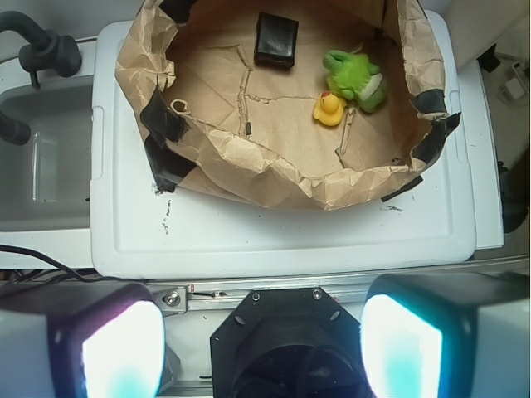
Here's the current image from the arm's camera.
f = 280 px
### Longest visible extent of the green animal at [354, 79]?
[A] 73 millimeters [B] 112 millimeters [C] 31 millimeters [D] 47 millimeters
A

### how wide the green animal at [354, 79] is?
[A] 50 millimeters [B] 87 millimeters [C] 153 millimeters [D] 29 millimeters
A

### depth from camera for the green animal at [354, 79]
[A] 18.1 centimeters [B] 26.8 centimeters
B

